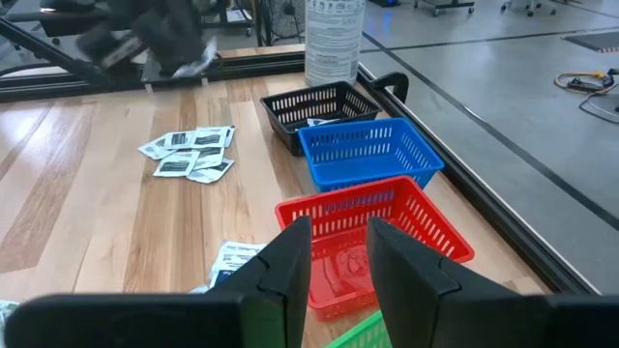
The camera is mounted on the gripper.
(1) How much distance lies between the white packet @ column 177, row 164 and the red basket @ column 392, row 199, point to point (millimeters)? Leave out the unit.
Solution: 294
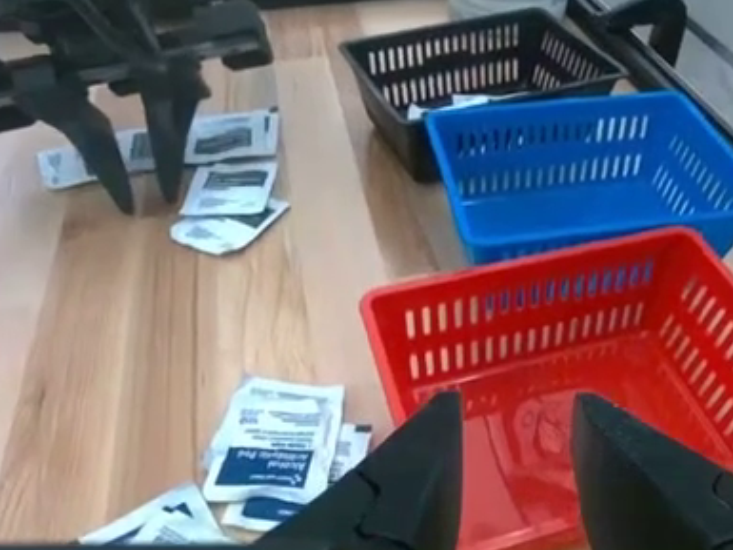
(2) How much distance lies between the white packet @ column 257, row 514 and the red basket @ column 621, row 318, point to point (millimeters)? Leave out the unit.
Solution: 181
